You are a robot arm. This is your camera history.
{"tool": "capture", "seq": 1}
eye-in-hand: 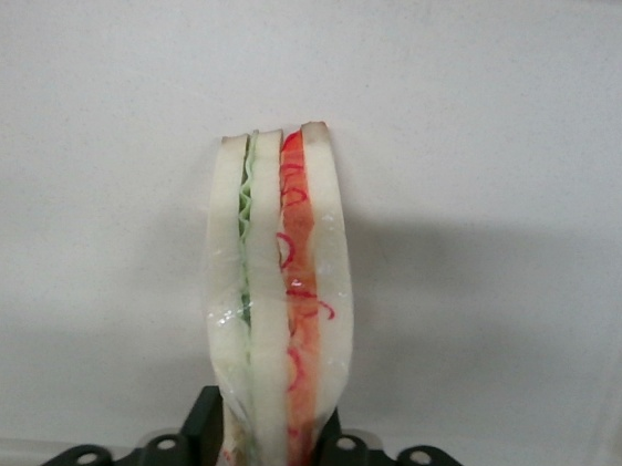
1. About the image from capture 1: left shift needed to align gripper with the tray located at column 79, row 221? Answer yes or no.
yes
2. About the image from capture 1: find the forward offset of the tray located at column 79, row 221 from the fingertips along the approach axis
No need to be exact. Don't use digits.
five centimetres
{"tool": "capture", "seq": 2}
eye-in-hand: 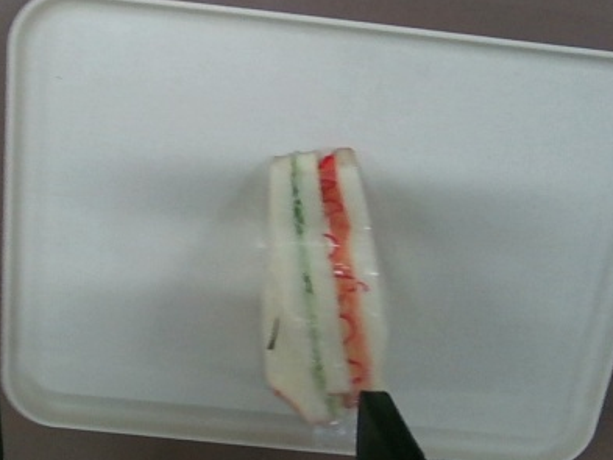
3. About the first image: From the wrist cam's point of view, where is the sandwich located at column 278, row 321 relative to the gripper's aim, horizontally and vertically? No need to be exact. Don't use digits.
right by zero centimetres / up by four centimetres
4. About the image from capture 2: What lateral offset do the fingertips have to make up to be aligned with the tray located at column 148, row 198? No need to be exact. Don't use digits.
left by three centimetres
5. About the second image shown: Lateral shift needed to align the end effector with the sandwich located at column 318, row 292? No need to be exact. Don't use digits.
right by six centimetres
